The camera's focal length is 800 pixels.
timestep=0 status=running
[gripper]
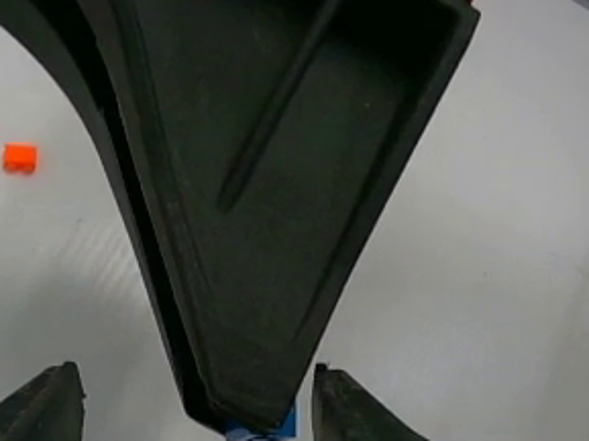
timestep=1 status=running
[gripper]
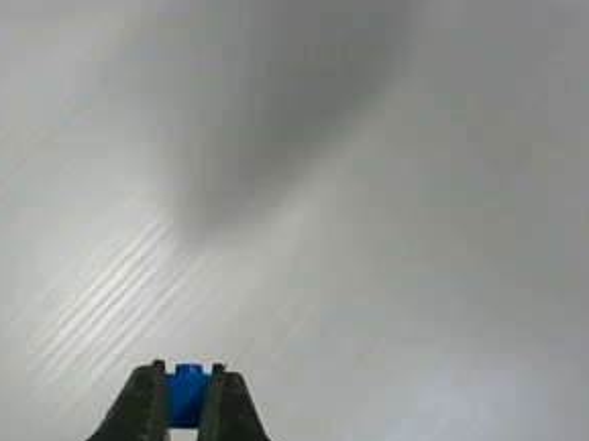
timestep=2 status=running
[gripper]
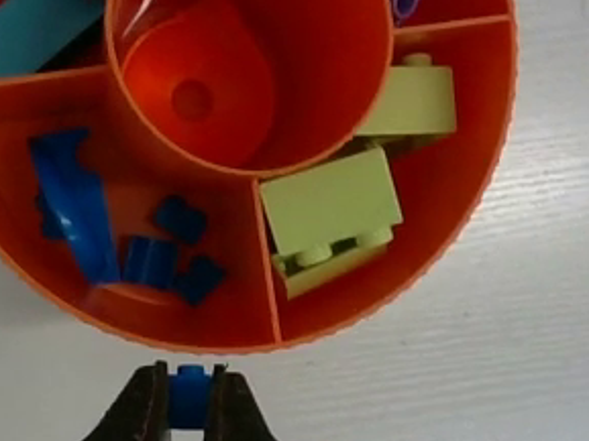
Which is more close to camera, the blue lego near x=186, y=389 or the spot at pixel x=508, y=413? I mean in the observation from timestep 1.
the blue lego near x=186, y=389
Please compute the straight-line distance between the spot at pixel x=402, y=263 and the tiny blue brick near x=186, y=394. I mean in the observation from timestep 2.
~0.093 m
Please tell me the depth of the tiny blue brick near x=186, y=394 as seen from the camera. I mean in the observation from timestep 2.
~0.138 m
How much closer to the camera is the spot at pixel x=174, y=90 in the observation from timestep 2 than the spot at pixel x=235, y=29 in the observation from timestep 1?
0.155 m
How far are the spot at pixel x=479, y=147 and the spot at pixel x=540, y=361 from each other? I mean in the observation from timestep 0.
~0.137 m
